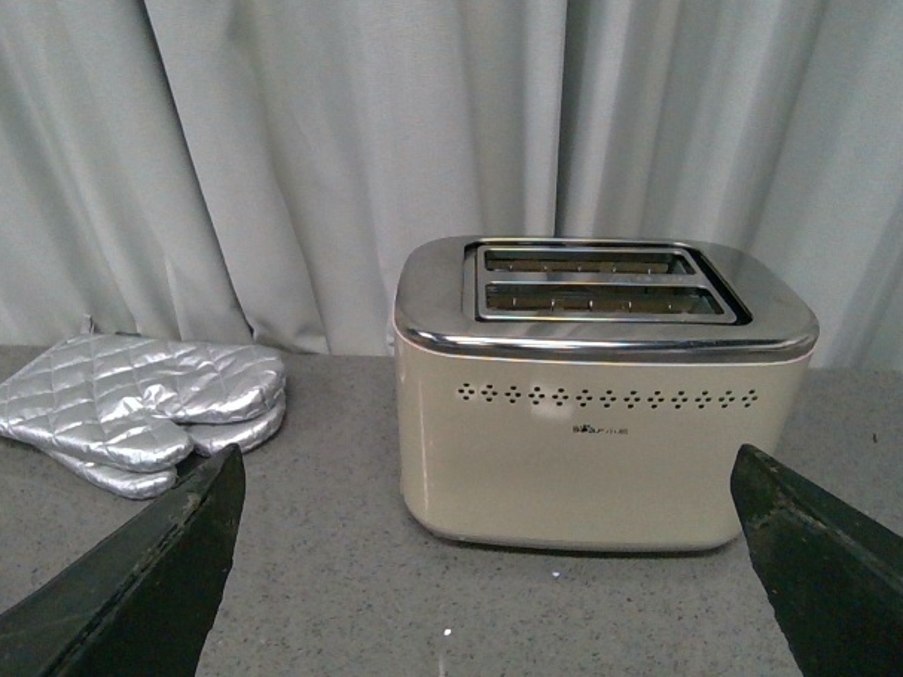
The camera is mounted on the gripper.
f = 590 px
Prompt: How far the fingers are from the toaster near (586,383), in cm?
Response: 23.9 centimetres.

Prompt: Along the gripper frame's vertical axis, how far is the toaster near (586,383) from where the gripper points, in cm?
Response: Down 12.0 centimetres.

